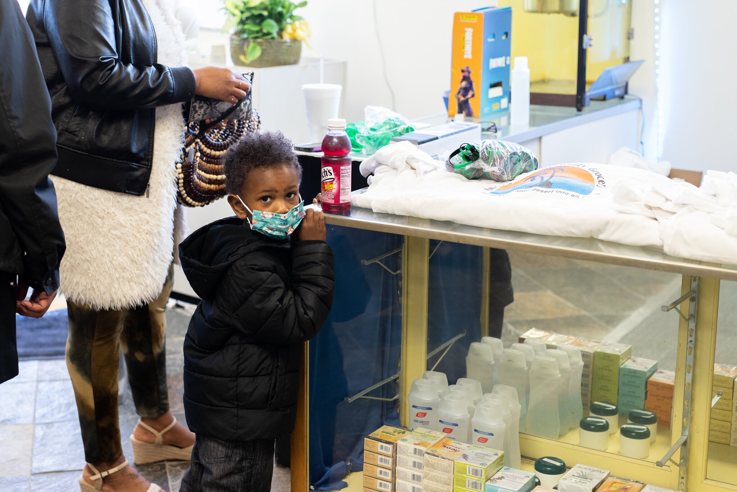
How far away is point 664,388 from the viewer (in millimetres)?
1584

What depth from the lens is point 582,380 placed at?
5.68 feet

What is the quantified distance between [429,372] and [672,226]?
806 mm

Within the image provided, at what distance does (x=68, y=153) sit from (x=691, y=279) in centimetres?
137

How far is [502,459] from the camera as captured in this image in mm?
1614

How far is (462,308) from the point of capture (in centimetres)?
183

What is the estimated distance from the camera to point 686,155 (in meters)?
3.18

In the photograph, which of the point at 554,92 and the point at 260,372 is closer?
the point at 260,372

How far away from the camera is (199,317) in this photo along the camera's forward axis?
1594 millimetres

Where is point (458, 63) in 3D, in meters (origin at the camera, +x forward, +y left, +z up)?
(2.59, -0.31, 0.62)

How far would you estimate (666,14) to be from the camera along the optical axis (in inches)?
123

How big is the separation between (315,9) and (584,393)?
9.04ft

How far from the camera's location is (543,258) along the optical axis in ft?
5.41

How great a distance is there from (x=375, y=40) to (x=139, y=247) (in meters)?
2.23

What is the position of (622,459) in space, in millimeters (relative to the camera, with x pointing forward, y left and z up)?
(1653, -551, -463)

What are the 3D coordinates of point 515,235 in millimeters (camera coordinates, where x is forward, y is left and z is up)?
(1363, -264, 18)

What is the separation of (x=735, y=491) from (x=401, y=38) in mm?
2651

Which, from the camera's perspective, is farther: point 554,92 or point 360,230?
point 554,92

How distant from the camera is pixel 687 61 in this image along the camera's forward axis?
3.12 m

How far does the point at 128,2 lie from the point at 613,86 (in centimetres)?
209

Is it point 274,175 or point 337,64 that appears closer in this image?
point 274,175
